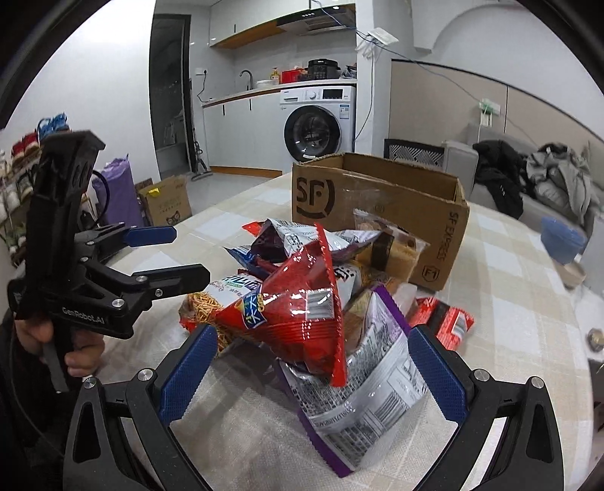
Of the open cardboard box at x=381, y=204 and the red chip bag at x=298, y=313, the one farther from the camera is the open cardboard box.
In this photo, of the silver-and-purple bag at x=370, y=392 and pixel x=353, y=156, the more distant one is pixel x=353, y=156.
From the viewpoint of this photo, pixel x=465, y=149 is 107.4 cm away.
Going straight from the red chip bag at x=298, y=313 to pixel x=475, y=130 covers 216.6 cm.
Of pixel x=275, y=172 and pixel x=475, y=174, the camera is closer to pixel x=475, y=174.
From the camera's viewpoint, the closer of pixel x=331, y=103 and pixel x=193, y=348 is pixel x=193, y=348.
Along the camera's viewing axis, pixel x=475, y=130 is 135.2 cm out.
From the open cardboard box at x=381, y=204 to pixel x=275, y=172 it is 222.8 cm.
